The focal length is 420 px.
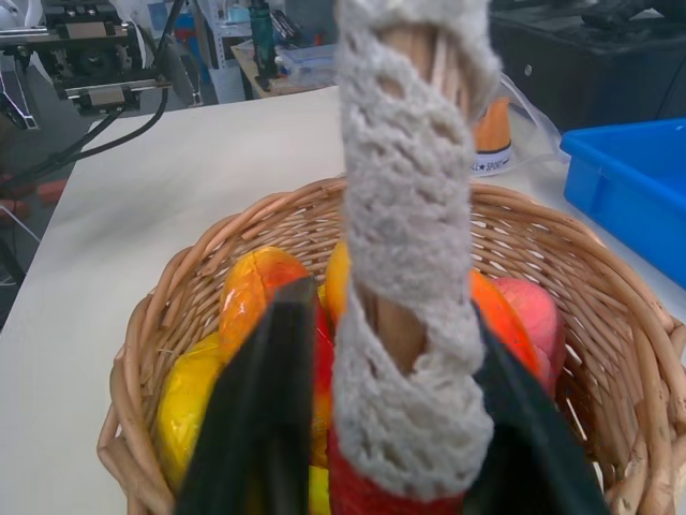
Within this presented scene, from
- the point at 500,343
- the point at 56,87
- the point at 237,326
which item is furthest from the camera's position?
the point at 56,87

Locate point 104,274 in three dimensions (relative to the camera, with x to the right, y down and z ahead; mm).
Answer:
(-194, 15, 351)

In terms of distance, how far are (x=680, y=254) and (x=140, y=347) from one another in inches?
13.82

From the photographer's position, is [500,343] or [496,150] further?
[496,150]

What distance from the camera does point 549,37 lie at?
1.602 feet

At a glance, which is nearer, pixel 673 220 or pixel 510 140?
pixel 673 220

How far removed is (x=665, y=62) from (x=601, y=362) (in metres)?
0.450

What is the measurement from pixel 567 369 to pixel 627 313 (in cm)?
4.3

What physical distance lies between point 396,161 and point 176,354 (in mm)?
156

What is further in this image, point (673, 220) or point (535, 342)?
point (673, 220)

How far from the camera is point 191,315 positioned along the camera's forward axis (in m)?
0.189

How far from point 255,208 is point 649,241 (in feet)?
0.983

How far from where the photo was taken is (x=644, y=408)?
0.453ft

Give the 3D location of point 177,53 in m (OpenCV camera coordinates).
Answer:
(-0.099, -0.125, 0.259)

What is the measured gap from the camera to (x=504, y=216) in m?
0.225

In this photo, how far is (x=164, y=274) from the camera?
17.8cm

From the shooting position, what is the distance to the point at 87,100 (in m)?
0.241

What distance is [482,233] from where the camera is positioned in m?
0.236

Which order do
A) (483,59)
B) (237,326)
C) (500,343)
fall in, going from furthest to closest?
(237,326), (500,343), (483,59)

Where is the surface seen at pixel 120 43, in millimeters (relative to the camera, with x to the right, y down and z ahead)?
(-124, -121, 239)

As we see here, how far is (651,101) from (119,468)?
1.980ft

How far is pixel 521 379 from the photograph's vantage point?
2.66 inches

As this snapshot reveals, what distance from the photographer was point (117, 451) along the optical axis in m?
0.127
